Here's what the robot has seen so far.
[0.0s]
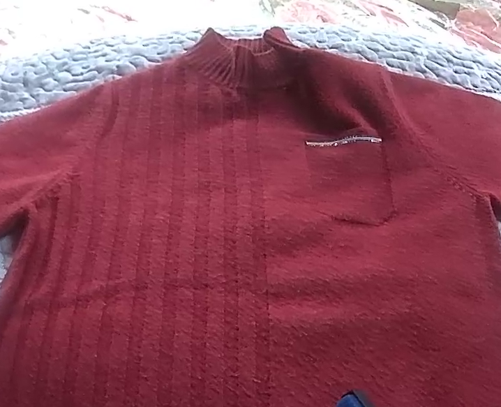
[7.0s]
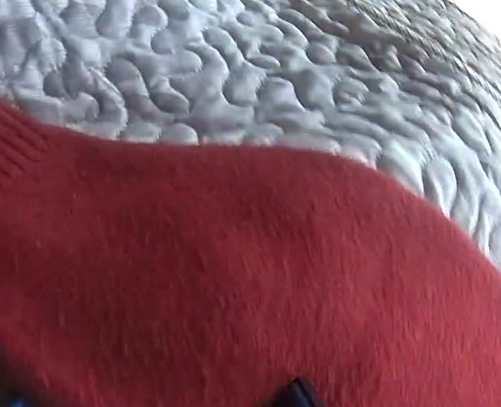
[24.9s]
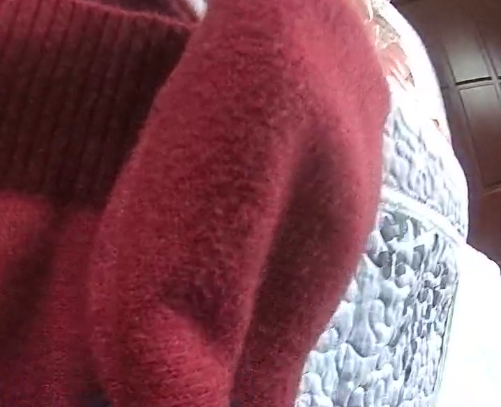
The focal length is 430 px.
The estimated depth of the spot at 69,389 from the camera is 4.4 inches.
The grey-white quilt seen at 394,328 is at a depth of 12.2 inches.
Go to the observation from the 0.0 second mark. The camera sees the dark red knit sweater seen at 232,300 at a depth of 13.1 inches.
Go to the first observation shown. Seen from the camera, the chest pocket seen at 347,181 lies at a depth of 16.6 inches.
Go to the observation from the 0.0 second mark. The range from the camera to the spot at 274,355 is 11.9 inches.
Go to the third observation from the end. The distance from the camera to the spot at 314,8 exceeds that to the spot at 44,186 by 27.9 inches.
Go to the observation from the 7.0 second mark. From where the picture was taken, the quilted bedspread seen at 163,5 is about 9.0 inches away.
